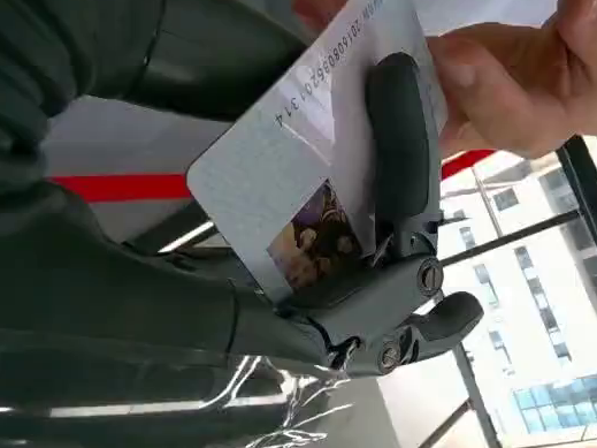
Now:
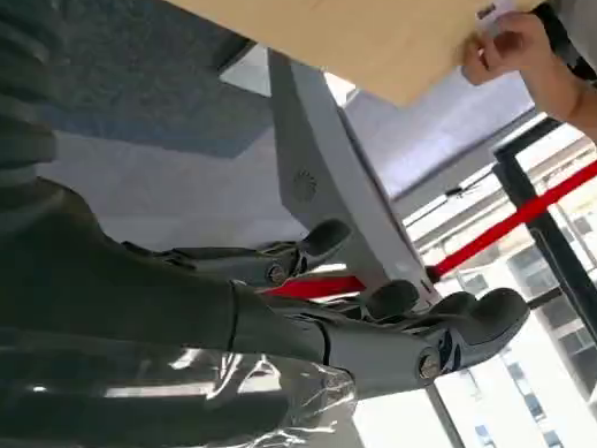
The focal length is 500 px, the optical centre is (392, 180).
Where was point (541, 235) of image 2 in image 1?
[568, 160]
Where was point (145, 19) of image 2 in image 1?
out of view
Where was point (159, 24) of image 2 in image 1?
out of view
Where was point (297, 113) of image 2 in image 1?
out of view
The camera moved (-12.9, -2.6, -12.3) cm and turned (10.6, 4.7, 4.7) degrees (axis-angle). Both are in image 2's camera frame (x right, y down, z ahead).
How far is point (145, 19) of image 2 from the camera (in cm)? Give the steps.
Same point in image 1: out of view, so can't triangulate
Estimated depth: about 131.7 cm
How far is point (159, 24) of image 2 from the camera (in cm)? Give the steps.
Same point in image 1: out of view, so can't triangulate
Estimated depth: about 135.6 cm
